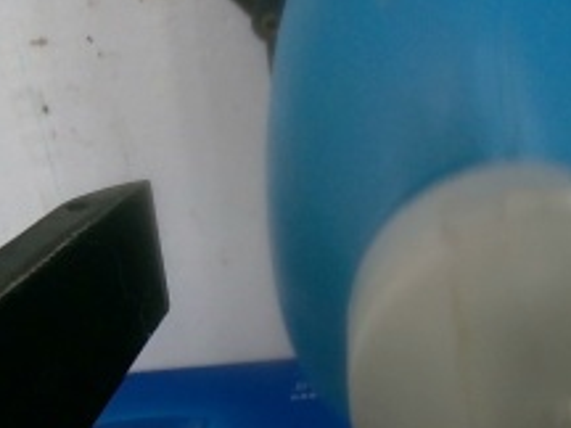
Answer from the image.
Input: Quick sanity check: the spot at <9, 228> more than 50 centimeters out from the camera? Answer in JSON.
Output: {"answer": false}
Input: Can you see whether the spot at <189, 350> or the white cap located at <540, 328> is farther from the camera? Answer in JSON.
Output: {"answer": "spot at <189, 350>"}
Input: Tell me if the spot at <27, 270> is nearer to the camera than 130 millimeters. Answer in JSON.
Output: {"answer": true}
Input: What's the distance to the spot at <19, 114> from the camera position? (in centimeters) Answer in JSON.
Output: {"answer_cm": 30.2}
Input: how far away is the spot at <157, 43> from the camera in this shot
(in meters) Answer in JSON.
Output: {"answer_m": 0.283}
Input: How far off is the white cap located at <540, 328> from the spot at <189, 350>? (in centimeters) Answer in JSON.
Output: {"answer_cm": 30.5}
